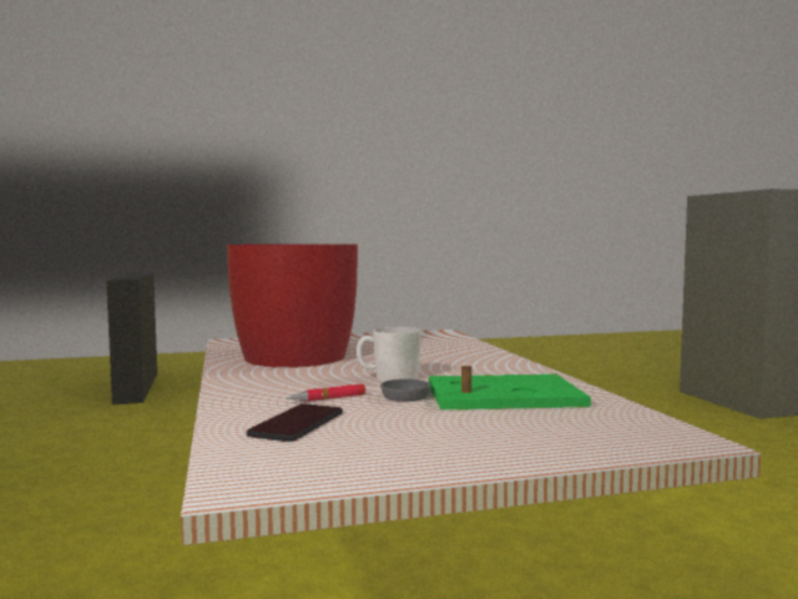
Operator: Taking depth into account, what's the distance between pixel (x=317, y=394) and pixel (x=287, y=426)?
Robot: 15.2 cm
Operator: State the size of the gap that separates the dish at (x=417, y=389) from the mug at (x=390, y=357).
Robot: 5.6 cm
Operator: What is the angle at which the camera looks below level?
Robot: 5 degrees
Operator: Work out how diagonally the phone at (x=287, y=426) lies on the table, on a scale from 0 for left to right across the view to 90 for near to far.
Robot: 69 degrees
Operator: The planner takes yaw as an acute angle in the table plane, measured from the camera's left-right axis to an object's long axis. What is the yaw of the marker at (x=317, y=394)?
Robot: 27 degrees
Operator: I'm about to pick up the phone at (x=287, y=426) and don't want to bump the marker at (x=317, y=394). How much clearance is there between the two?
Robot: 3.1 cm
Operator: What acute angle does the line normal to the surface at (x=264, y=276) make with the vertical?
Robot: 88 degrees
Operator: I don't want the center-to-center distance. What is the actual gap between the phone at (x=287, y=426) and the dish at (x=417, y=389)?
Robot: 8.8 cm
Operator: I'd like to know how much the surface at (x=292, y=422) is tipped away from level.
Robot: 0 degrees
